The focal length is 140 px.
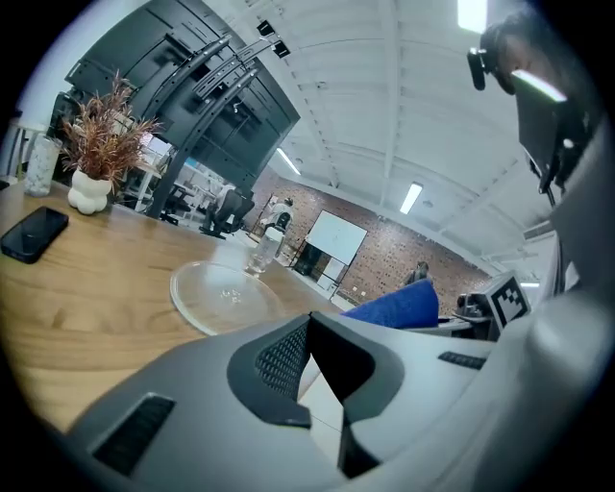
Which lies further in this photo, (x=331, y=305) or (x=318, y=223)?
(x=318, y=223)

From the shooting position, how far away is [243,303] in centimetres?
28.3

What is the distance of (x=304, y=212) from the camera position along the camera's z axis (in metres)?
4.033

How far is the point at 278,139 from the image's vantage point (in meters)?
0.816

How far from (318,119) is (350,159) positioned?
102.5 cm

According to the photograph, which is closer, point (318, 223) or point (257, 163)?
point (257, 163)

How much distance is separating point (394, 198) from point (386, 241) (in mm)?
1059

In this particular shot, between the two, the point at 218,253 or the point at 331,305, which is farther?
the point at 331,305

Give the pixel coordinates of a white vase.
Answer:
(90, 192)

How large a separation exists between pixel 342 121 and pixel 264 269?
2.562 meters

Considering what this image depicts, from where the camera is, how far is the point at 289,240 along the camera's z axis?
3.977 m

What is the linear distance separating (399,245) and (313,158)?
2982 mm

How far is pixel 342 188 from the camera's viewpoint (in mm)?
3803

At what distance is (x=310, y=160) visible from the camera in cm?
338.7

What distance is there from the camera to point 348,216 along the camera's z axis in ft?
12.115

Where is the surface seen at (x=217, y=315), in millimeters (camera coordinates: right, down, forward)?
(-154, 119, 208)

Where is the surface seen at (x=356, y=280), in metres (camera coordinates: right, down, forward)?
(1.139, 0.842, 3.378)

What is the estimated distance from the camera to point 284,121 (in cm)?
77.2
